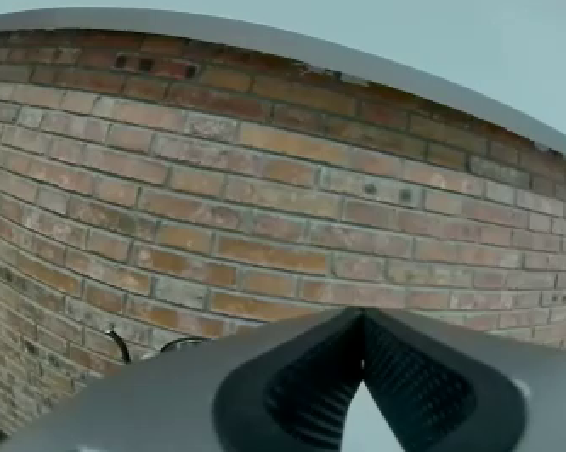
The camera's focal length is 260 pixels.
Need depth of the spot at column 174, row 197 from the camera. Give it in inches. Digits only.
20.9
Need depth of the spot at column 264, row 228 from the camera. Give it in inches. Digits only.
20.8
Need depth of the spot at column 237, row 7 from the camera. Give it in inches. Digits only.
14.3
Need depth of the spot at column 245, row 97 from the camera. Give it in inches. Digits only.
20.2
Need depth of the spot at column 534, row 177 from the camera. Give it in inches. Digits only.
19.1
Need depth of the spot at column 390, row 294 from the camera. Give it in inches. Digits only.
20.7
